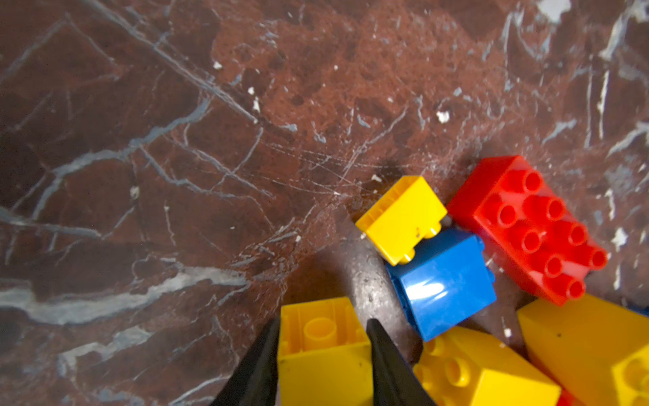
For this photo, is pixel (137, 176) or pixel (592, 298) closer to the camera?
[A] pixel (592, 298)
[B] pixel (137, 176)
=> B
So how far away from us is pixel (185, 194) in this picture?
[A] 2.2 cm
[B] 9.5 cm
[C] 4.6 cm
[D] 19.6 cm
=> B
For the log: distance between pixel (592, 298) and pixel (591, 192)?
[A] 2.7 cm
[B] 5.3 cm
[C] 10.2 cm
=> B
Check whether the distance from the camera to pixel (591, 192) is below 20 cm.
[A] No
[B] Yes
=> B
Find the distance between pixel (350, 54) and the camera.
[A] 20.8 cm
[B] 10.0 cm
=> B
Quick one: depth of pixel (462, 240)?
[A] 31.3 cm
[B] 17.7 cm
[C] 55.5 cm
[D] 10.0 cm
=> D
